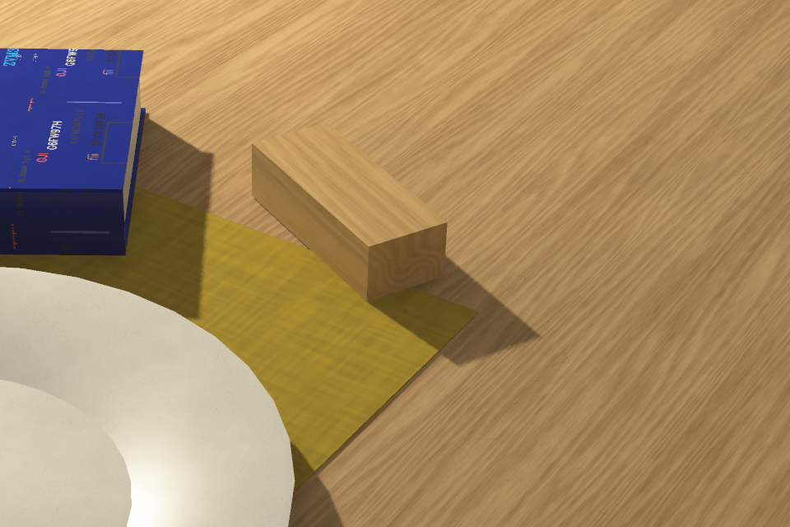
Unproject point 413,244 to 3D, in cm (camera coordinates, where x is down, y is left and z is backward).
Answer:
(-0.7, -0.7, -71.3)

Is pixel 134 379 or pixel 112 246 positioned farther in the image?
pixel 112 246

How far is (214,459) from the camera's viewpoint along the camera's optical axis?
2.016ft

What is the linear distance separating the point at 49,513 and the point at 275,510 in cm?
7.3

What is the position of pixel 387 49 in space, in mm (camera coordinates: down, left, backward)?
(-100, 4, -892)

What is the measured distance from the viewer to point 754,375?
686 mm

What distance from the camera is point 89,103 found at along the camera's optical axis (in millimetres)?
774

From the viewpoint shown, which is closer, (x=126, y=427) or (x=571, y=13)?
(x=126, y=427)

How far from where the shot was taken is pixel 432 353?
2.256 feet

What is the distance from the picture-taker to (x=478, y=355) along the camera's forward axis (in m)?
0.689

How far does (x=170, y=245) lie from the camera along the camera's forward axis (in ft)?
2.432

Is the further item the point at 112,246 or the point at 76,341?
the point at 112,246

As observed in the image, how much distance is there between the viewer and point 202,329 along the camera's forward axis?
0.668 meters

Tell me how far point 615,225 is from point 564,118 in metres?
0.089

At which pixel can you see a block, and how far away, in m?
(349,211), 0.721 m

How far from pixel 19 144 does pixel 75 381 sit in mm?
131

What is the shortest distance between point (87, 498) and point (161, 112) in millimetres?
266

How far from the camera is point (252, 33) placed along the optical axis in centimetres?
90.1
